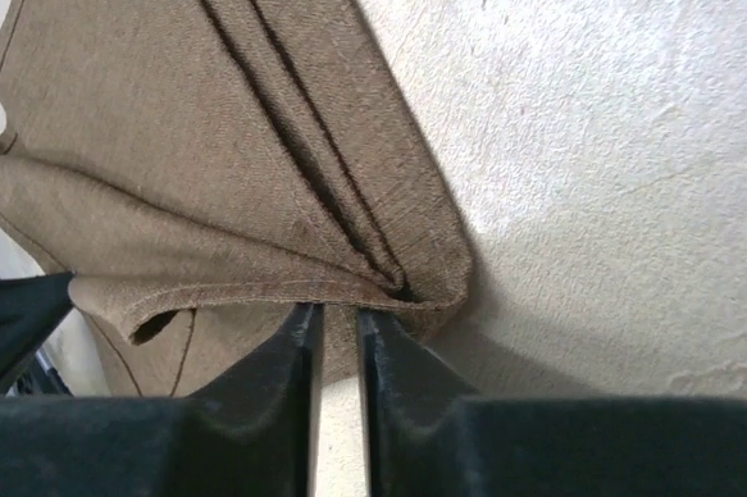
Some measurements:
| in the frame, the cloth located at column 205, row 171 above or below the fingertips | above |
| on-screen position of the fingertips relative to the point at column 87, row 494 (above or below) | above |
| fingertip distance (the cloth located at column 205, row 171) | 3.1 in |
